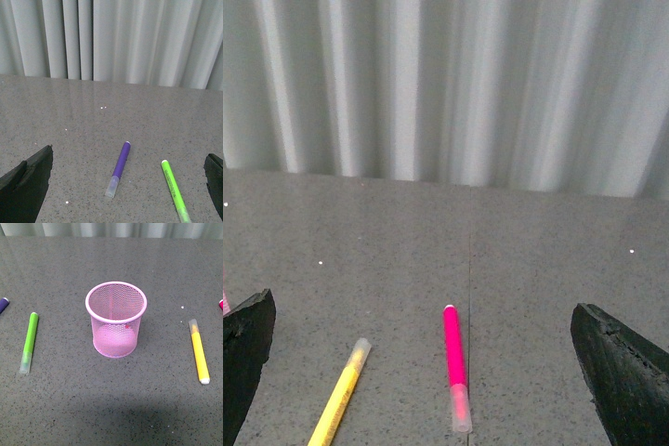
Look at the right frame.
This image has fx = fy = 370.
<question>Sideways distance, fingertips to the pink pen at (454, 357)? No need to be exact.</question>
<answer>right by 5 cm</answer>
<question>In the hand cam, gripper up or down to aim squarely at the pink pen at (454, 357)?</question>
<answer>down</answer>
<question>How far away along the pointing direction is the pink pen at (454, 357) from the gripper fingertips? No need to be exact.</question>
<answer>about 16 cm</answer>
